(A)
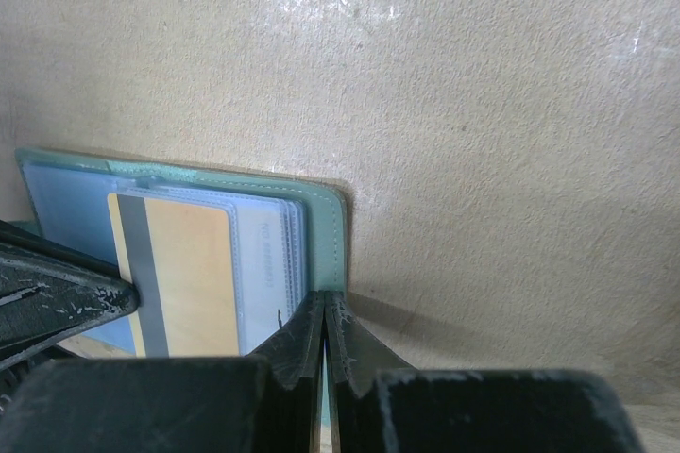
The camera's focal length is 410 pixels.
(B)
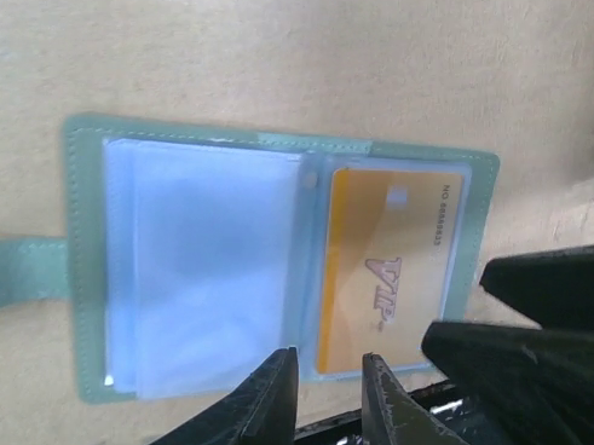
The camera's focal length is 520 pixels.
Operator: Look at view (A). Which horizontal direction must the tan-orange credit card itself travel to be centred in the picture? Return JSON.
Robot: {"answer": "right"}
